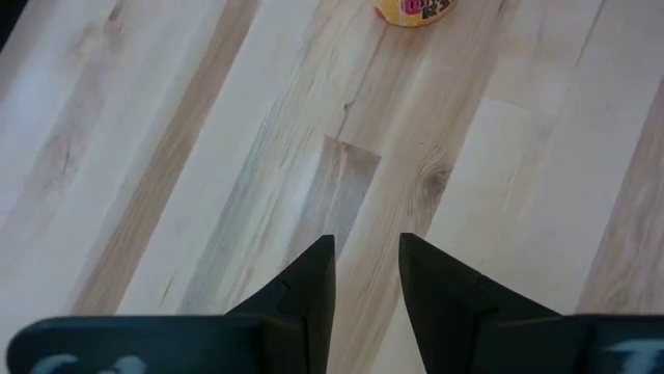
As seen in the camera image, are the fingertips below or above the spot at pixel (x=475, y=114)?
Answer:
Below.
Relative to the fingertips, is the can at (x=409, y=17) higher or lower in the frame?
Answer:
Higher.
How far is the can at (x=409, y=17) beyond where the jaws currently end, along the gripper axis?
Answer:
Approx. 14.6 centimetres.
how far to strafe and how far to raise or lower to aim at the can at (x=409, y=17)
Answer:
3.7 centimetres right / 8.7 centimetres up.
